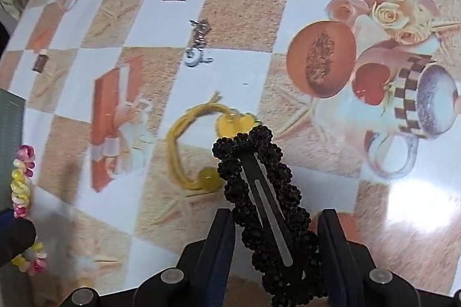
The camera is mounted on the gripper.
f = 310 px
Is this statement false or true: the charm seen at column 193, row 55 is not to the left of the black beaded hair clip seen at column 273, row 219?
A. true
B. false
B. false
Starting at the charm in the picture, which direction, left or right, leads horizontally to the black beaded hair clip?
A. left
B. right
B. right
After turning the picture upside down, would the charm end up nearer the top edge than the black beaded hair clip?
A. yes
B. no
B. no
